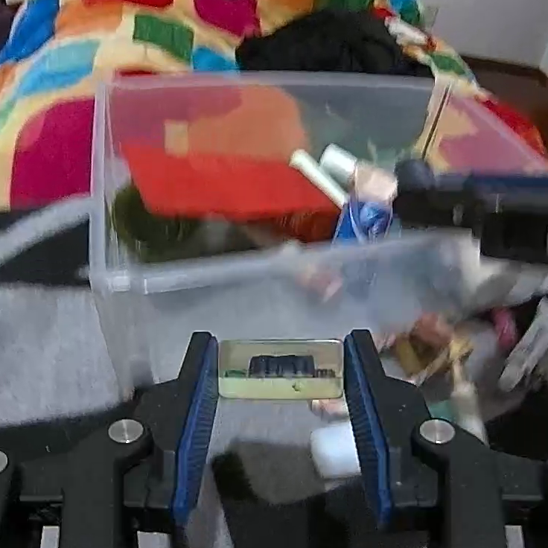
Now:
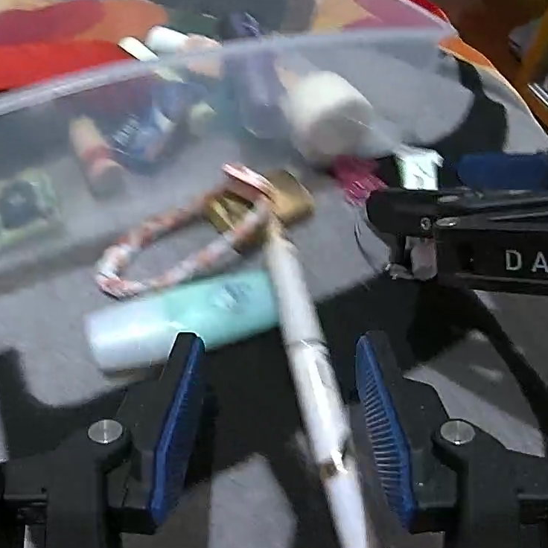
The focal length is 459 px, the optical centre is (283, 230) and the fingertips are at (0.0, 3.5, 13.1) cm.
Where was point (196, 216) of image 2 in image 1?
[386, 350]
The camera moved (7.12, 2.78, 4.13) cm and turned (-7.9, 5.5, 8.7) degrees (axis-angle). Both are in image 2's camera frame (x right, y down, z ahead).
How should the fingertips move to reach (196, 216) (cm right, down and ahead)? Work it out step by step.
Match in image 1: (386, 350)
Lens distortion: small
Without the rotation = (386, 350) rotated by (7.9, -5.5, -8.7) degrees = (350, 270)
Parallax in x = 350 - 196 = 154 px
Pixels from centre = 350 - 283 = 67 px
Depth = (focal length · move right - pixels from centre · move ahead) / parallax = (459 · 7.12 - 67 · 4.13) / 154 = (3268.08 - 276.71) / 154 = 2991.37 / 154 = 19.4 cm
Right of the camera = (x - centre x) · depth / focal length = (196 - 283) · 19.4 / 459 = -3.7 cm
Down from the camera = (y - centre y) · depth / focal length = (216 - 230) · 19.4 / 459 = -0.6 cm
Offset = (right, down, depth) - fingertips = (-3.7, -0.6, 19.4) - (0.0, 3.5, 13.1) = (-3.7, -4.1, 6.3) cm
If I closed now, would that point be between the fingertips? no
